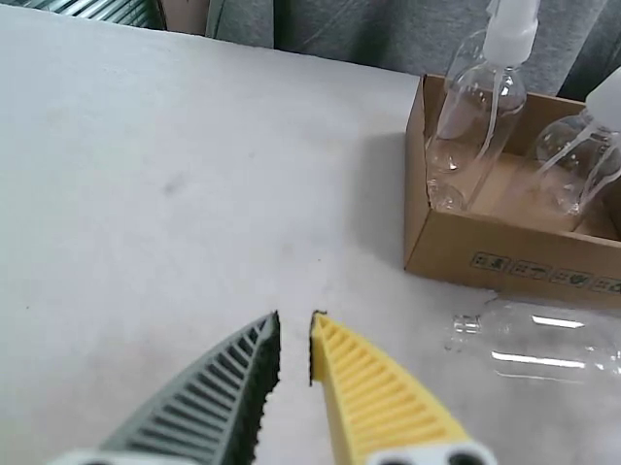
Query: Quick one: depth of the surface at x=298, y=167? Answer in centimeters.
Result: Somewhere near 31.1 centimeters.
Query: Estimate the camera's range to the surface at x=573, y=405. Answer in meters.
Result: Depth: 0.211 meters.
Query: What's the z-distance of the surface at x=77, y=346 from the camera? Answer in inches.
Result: I'd say 8.0 inches.
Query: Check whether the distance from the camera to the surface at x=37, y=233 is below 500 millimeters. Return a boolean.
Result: True
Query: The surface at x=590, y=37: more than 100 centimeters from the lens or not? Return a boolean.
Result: False
